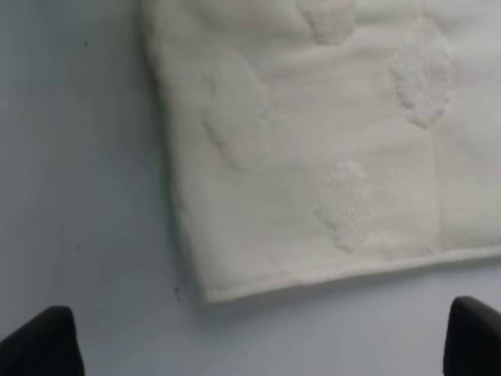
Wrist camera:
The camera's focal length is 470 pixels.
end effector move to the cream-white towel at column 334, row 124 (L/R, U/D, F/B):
right by 3.6 cm, up by 1.8 cm, forward by 11.9 cm
